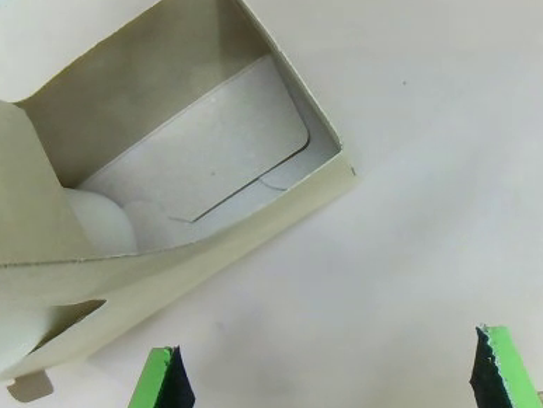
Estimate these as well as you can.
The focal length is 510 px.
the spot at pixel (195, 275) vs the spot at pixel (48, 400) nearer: The spot at pixel (195, 275).
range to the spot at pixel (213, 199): 25.6 cm.
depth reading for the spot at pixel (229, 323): 24.8 cm.
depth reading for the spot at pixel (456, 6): 24.1 cm.
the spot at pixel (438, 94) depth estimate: 23.8 cm.
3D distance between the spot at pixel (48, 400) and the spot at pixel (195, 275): 13.5 cm.
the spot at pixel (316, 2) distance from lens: 25.7 cm.
